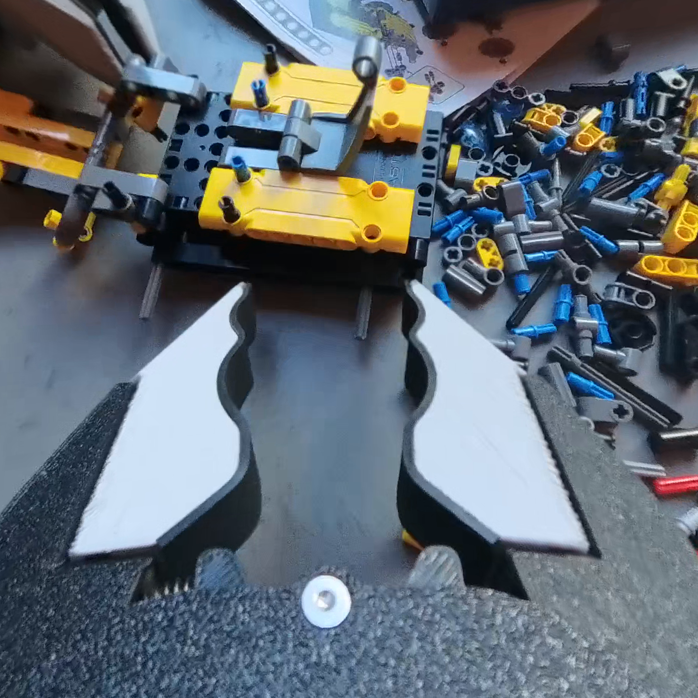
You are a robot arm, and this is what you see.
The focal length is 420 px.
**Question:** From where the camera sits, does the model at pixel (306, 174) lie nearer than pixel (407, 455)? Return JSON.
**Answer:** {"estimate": false}

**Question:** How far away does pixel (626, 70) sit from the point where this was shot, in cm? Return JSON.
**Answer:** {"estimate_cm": 19.7}

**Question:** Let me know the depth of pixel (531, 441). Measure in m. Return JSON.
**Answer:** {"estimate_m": 0.082}

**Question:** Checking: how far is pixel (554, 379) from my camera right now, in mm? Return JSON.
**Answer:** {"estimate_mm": 152}

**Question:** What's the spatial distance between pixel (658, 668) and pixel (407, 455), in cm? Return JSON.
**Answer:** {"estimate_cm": 4.0}

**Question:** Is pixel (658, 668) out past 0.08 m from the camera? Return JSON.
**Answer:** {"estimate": false}

